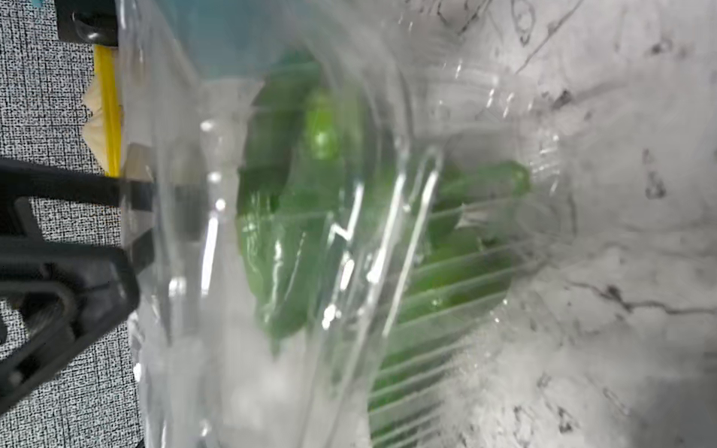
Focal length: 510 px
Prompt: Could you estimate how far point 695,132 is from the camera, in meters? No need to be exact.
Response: 0.08 meters

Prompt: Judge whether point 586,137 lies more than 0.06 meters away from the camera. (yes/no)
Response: Yes

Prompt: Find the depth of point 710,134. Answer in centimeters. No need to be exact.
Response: 8 centimeters

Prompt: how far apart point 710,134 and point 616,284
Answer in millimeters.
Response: 31 millimeters

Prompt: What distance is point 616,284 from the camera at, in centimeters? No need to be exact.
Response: 9 centimeters

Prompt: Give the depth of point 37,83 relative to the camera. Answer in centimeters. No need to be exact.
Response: 71 centimeters

